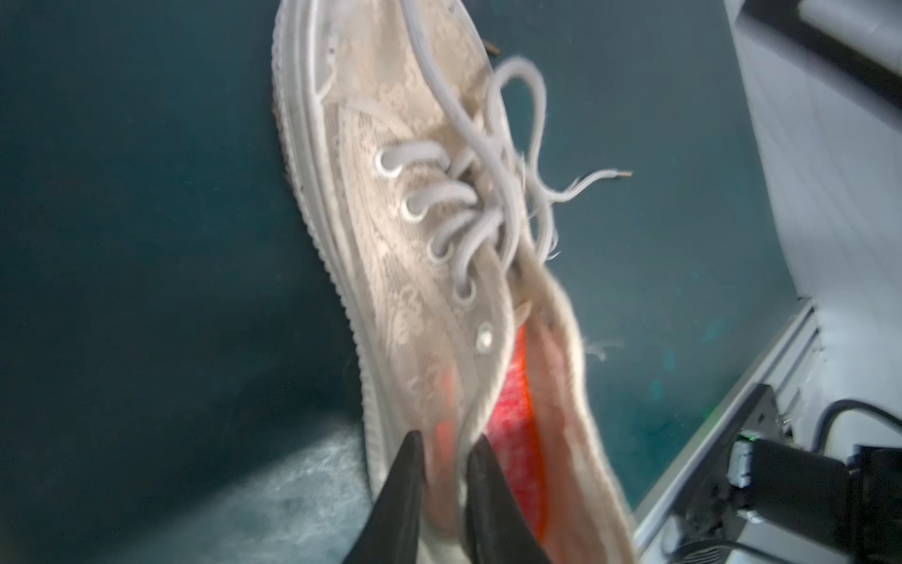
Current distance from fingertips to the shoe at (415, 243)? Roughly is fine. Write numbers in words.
Six centimetres
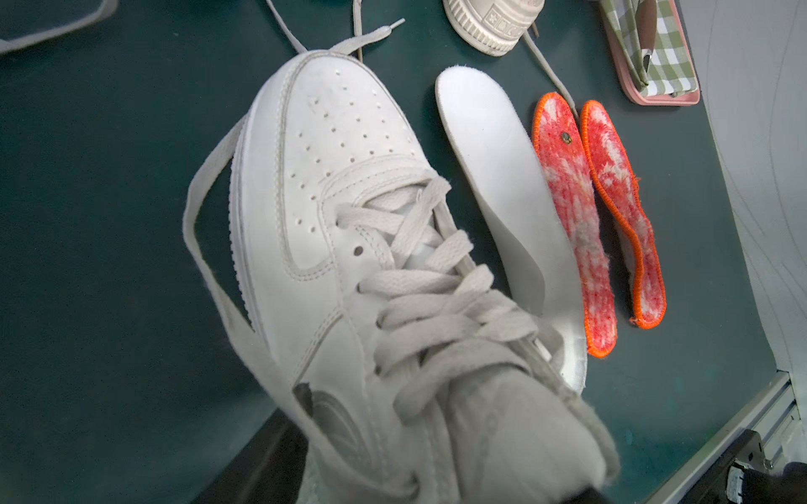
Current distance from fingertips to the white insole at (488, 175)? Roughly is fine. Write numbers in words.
Fifteen centimetres
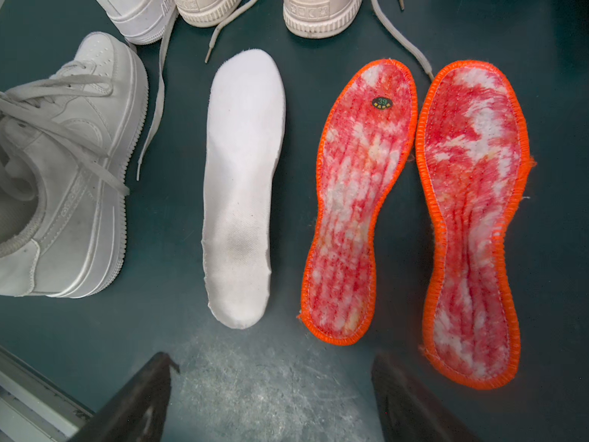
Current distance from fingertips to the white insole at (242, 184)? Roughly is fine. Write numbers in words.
Sixteen centimetres
